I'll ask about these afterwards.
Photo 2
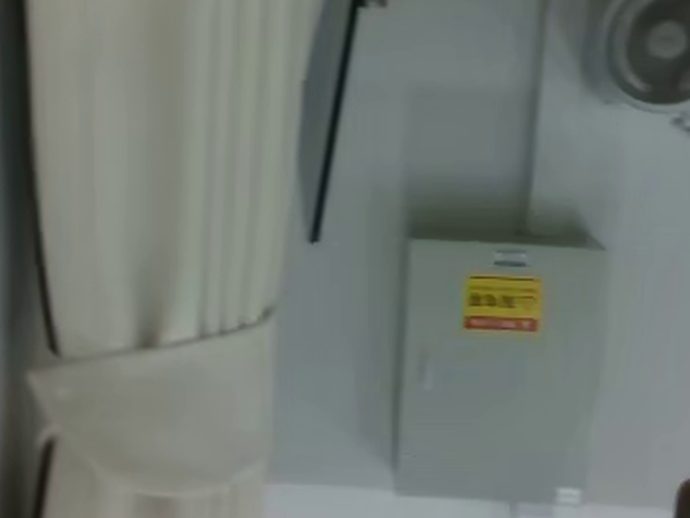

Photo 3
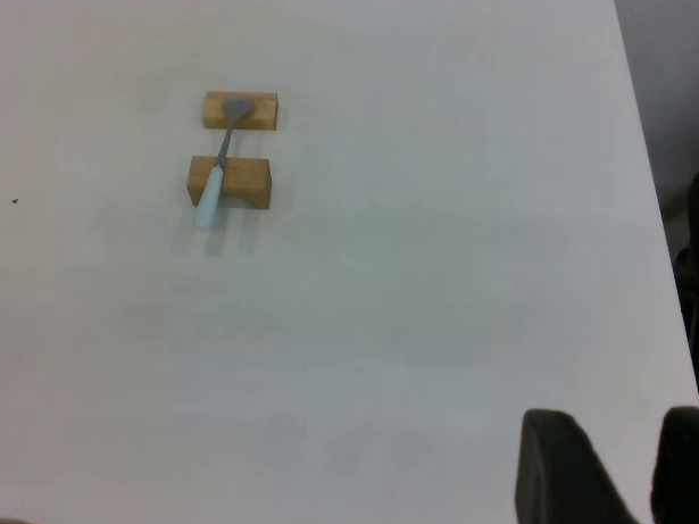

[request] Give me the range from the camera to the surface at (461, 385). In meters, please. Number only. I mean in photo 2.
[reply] 3.15
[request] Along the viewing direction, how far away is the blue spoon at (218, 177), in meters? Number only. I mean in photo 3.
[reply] 0.52
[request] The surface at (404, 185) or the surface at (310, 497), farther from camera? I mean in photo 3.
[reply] surface at (404, 185)
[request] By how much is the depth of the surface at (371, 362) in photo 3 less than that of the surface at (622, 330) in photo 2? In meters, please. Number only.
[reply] 2.65
